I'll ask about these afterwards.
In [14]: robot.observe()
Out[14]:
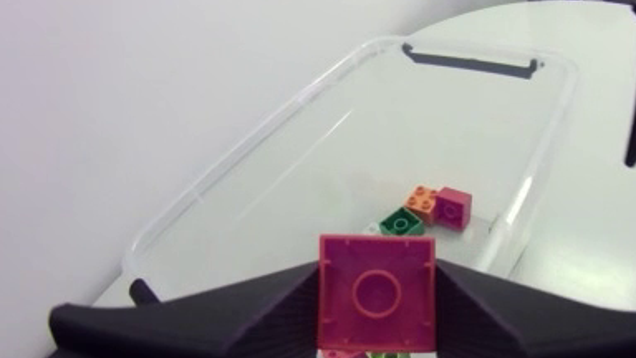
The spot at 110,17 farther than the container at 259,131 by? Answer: 0.121 m
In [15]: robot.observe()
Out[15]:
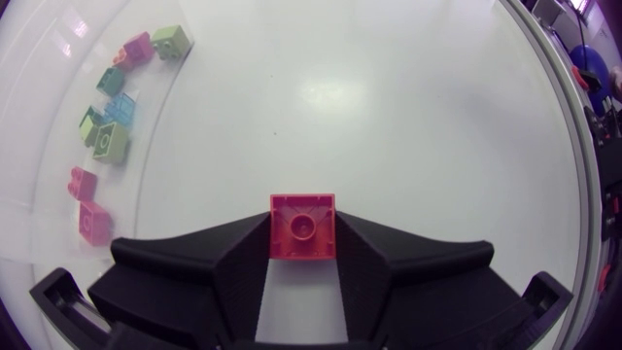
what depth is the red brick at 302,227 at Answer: 0.101 m
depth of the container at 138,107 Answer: 0.168 m
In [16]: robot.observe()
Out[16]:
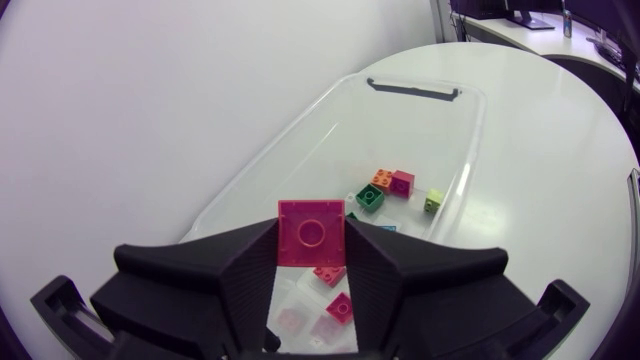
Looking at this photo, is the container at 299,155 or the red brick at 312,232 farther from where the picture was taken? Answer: the container
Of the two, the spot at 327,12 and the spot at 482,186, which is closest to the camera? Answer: the spot at 482,186
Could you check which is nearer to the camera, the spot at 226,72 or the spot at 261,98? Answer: the spot at 226,72
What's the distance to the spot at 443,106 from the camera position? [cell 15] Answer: 0.138 m
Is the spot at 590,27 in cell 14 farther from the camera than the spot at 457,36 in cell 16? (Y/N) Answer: N
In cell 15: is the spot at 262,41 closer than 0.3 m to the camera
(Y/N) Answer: Y
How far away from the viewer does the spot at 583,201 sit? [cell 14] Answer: 0.314 m
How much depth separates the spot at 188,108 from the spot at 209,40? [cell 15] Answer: 0.029 m
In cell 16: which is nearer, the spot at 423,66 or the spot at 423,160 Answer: the spot at 423,160
